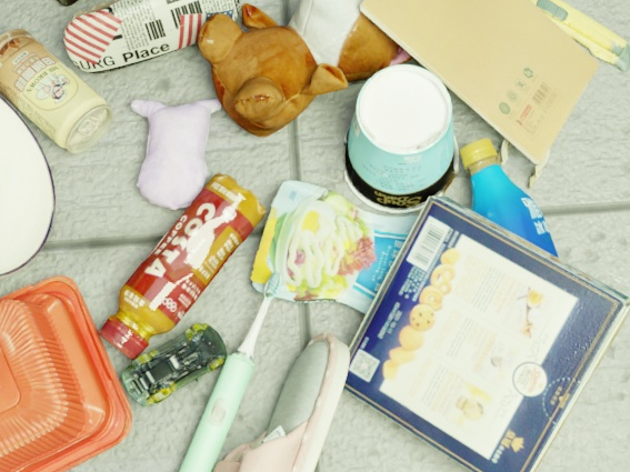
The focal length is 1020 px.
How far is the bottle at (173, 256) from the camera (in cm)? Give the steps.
Opposite edges: (245, 188), (115, 347)
True size ≈ 17.8 cm
Apparent size = √((245 - 115)² + (347 - 188)²) = 205 px
Distance = focal length · true size / apparent size = 1020 · 17.8 / 205 = 88.6 cm
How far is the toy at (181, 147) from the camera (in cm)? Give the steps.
Opposite edges: (175, 105), (175, 210)
True size ≈ 9.4 cm
Apparent size = 210 - 105 = 105 px
Distance = focal length · true size / apparent size = 1020 · 9.4 / 105 = 91.3 cm
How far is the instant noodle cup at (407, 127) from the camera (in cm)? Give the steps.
Opposite edges: (401, 64), (401, 210)
True size ≈ 12.7 cm
Apparent size = 210 - 64 = 146 px
Distance = focal length · true size / apparent size = 1020 · 12.7 / 146 = 88.7 cm
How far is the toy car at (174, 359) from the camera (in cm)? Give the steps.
Opposite edges: (126, 392), (221, 337)
True size ≈ 9.4 cm
Apparent size = √((221 - 126)² + (392 - 337)²) = 110 px
Distance = focal length · true size / apparent size = 1020 · 9.4 / 110 = 87.2 cm
